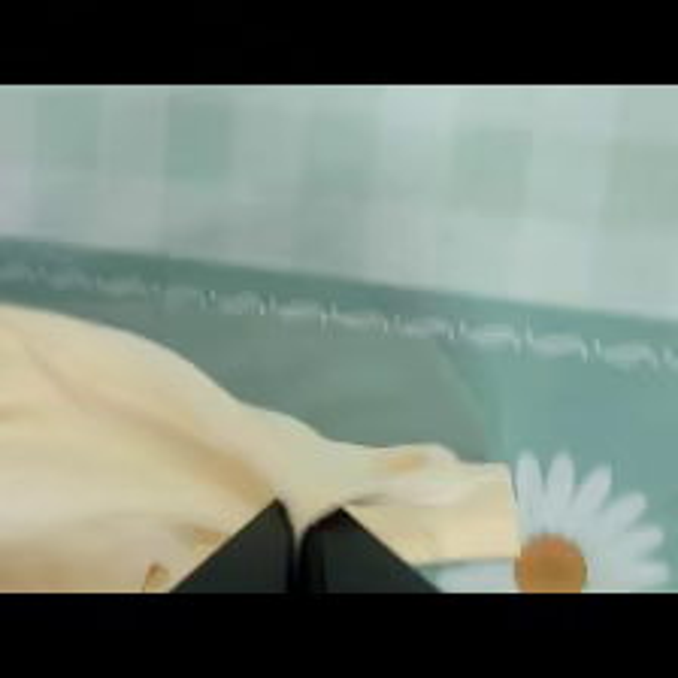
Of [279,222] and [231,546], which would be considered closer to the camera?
[231,546]

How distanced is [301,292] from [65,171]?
0.515 ft

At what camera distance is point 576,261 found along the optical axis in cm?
37.0

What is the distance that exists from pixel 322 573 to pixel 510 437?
0.836ft

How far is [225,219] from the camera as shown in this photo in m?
0.398

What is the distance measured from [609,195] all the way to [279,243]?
17.7 centimetres

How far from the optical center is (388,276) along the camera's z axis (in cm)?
38.8

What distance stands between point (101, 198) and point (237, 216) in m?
0.083

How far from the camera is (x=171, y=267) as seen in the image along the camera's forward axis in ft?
1.337

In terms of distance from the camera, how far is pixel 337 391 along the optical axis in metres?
0.402

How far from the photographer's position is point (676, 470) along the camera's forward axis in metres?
0.375

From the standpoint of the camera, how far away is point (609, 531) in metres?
0.385

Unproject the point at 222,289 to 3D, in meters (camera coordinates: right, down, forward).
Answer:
(-0.042, -0.051, 0.404)

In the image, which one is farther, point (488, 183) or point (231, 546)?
point (488, 183)

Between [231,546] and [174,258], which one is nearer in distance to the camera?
[231,546]

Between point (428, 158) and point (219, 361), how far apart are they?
164 millimetres

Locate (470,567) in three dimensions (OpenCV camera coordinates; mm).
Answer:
(100, 109, 395)

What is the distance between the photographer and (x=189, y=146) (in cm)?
39.5

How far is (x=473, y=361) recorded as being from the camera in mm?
386

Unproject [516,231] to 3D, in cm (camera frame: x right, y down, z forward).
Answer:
(11.9, -7.8, 37.3)

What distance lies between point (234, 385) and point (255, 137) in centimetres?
14.2
